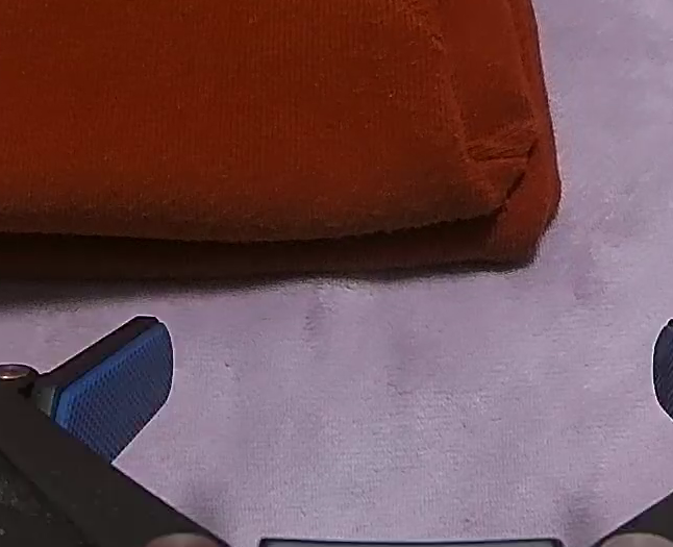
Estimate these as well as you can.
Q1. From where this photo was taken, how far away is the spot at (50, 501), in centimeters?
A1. 7.0 centimetres from the camera.

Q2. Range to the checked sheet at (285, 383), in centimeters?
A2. This image doesn't seem to have a checked sheet in it.

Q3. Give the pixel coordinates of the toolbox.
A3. I can't find the toolbox in this picture.

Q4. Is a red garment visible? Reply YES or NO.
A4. YES

